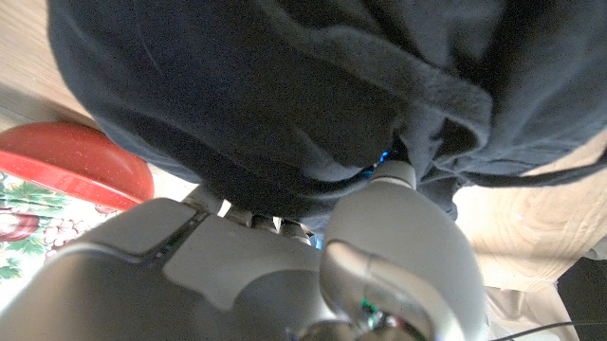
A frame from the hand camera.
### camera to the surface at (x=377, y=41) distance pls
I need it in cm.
6

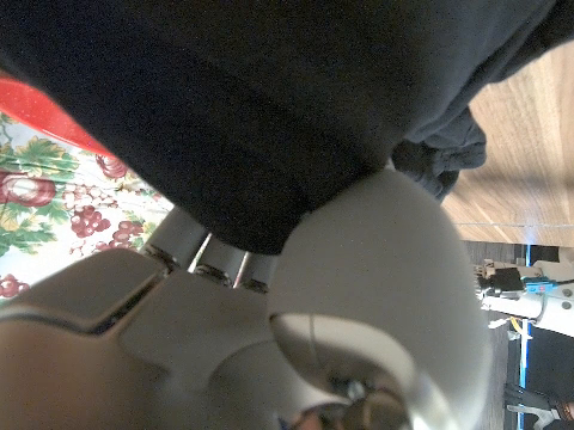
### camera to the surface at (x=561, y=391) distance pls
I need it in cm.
125

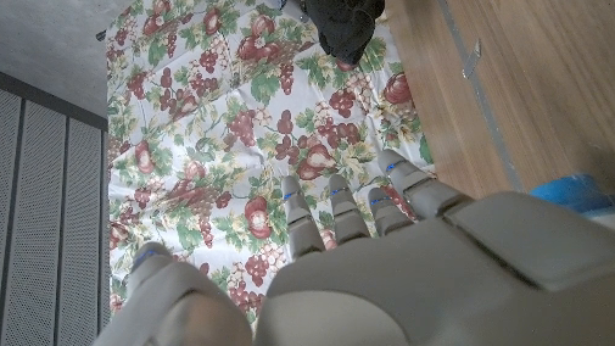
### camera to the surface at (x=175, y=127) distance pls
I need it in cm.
73

